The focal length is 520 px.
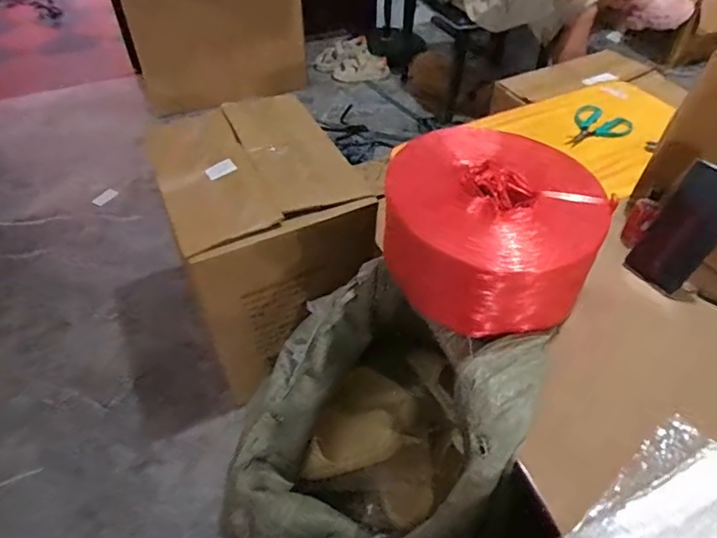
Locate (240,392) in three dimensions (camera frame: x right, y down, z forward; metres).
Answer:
(-0.283, 0.298, 1.260)

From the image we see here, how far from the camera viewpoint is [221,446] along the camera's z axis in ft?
4.036

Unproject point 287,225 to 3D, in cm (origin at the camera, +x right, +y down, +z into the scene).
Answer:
(-13.9, -8.7, 102.9)

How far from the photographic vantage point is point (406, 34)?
96.37 inches

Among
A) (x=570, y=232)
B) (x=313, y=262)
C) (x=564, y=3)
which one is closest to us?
(x=570, y=232)

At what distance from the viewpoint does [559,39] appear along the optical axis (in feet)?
6.861

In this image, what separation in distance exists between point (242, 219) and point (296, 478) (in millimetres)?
558

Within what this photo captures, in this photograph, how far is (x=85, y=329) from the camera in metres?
1.449

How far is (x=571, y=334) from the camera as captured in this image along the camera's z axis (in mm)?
669

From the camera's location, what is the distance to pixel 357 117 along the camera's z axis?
7.891 feet

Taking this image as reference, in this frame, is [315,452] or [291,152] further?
[291,152]

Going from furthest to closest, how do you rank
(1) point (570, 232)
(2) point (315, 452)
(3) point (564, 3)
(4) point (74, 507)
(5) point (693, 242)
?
1. (3) point (564, 3)
2. (4) point (74, 507)
3. (2) point (315, 452)
4. (5) point (693, 242)
5. (1) point (570, 232)

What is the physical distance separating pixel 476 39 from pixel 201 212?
1.678 m

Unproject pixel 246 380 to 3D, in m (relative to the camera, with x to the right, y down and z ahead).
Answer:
(-0.266, 0.266, 1.246)

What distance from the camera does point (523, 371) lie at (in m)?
0.596

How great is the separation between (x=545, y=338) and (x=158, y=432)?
1.055m

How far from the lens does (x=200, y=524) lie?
3.893 feet

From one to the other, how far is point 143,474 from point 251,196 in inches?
28.78

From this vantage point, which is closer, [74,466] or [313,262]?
[313,262]

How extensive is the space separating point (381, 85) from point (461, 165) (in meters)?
2.014

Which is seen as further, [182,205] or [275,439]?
[182,205]

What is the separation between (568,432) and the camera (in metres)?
0.567

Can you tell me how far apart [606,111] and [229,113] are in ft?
2.681
